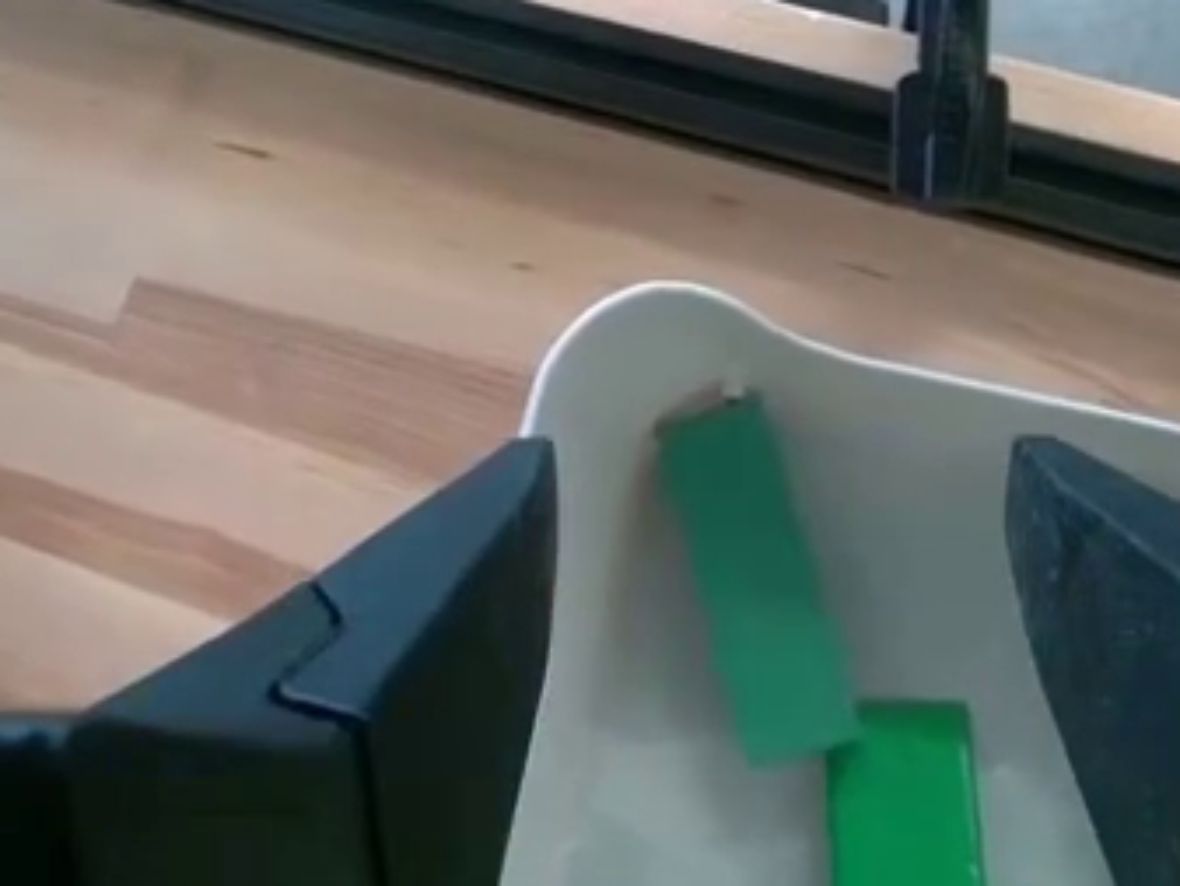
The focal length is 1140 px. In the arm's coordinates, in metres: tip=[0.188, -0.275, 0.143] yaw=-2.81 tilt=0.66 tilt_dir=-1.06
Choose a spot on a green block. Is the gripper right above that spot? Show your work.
Green block: at (723, 478)
Spot straight below the gripper: (827, 567)
Offset right in the image ≈ -0.022 m
Offset up in the image ≈ 0.018 m
Image right, in the arm's axes = (cos(yaw), sin(yaw)) = (cos(-2.81), sin(-2.81)) = (-0.946, -0.326)
Image up, in the arm's axes = (-sin(yaw), cos(yaw)) = (0.326, -0.946)
Move = offset right × image right + offset up × image up = -0.022 × (-0.946, -0.326) + 0.018 × (0.326, -0.946) = (0.027, -0.010) m
Target = tip + move = (0.188, -0.275) + (0.027, -0.010) = (0.215, -0.285) m
Distance to move = √(0.027² + (-0.010)²) = 0.029 m
Lined up (within 0.02 m)? 0.029 ≥ 0.02, so no
